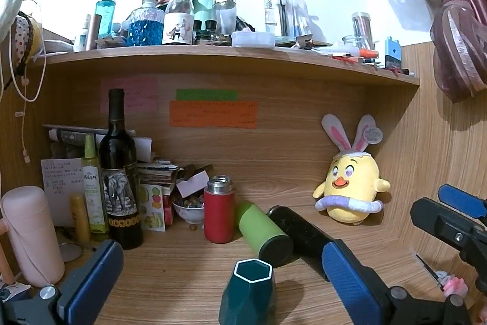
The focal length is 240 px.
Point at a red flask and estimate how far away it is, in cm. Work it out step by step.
Pixel: (220, 190)
Opposite edges: (219, 176), (220, 243)
Size in the image = √((220 - 219)² + (243 - 176)²) = 67 px
Physical size ≈ 13.3 cm
Distance = focal length · physical size / size in the image = 240 · 13.3 / 67 = 47.6 cm
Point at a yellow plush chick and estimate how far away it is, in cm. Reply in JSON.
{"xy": [353, 182], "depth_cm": 49.7}
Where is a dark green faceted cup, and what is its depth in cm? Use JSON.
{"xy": [248, 299], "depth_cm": 23.4}
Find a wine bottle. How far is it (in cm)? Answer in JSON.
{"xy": [117, 150], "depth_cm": 37.8}
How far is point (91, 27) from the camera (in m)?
0.31
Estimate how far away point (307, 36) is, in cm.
31.0
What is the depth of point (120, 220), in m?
0.40
